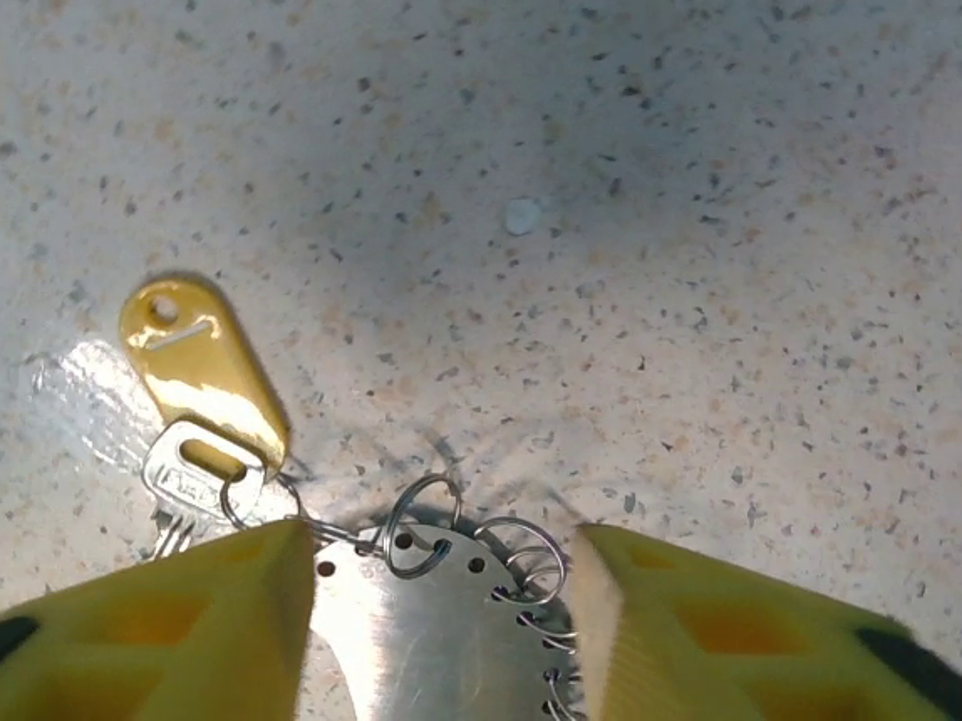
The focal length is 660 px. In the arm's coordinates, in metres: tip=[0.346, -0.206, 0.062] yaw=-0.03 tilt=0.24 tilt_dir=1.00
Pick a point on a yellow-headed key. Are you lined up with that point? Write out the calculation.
Yellow-headed key: pixel (208, 376)
Spot straight below the gripper: (414, 413)
Error right in the image ≈ -0.043 m
Error up in the image ≈ 0.011 m
Image right, in the arm's axes = (cos(yaw), sin(yaw)) = (cos(-0.03), sin(-0.03)) = (1.000, -0.030)
Image up, in the arm's axes = (-sin(yaw), cos(yaw)) = (0.030, 1.000)
Move = error right × image right + error up × image up = -0.043 × (1.000, -0.030) + 0.011 × (0.030, 1.000) = (-0.043, 0.012) m
Goal = tip + move = (0.346, -0.206) + (-0.043, 0.012) = (0.303, -0.194) m
Distance to move = √((-0.043)² + 0.012²) = 0.045 m
Lined up (within 0.02 m)? 0.045 ≥ 0.02, so no
